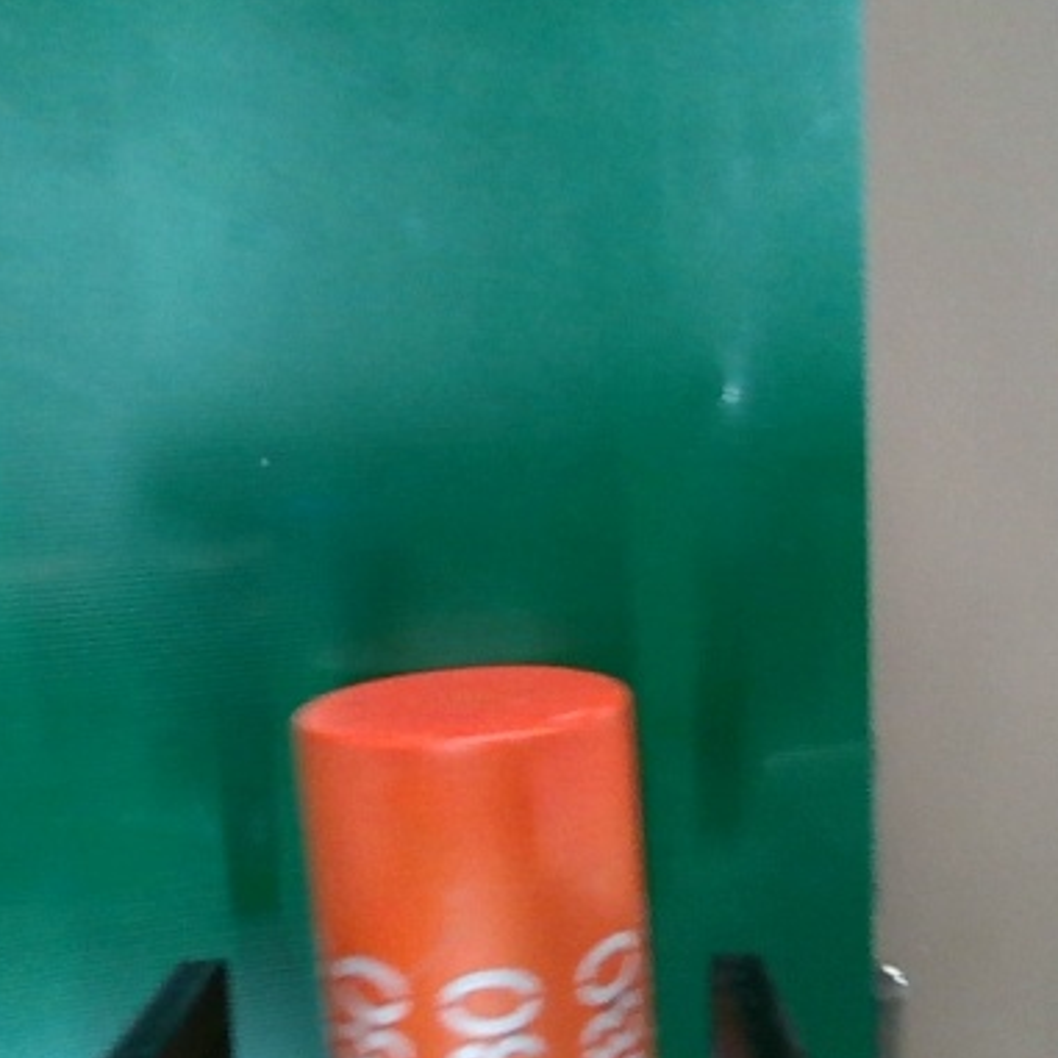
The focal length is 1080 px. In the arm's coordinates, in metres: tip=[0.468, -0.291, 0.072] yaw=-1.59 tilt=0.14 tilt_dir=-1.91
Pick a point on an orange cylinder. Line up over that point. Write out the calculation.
Orange cylinder: pixel (473, 834)
Spot straight below the gripper: (474, 1002)
Error right in the picture ≈ -0.001 m
Error up in the picture ≈ 0.038 m
Picture right, in the arm's axes = (cos(yaw), sin(yaw)) = (cos(-1.59), sin(-1.59)) = (-0.019, -1.000)
Picture up, in the arm's axes = (-sin(yaw), cos(yaw)) = (1.000, -0.019)
Move = error right × picture right + error up × picture up = -0.001 × (-0.019, -1.000) + 0.038 × (1.000, -0.019) = (0.038, 0.000) m
New position = tip + move = (0.468, -0.291) + (0.038, 0.000) = (0.506, -0.291) m
Length of the move = √(0.038² + 0.000²) = 0.038 m
Already lined up (within 0.02 m)? 0.038 ≥ 0.02, so no
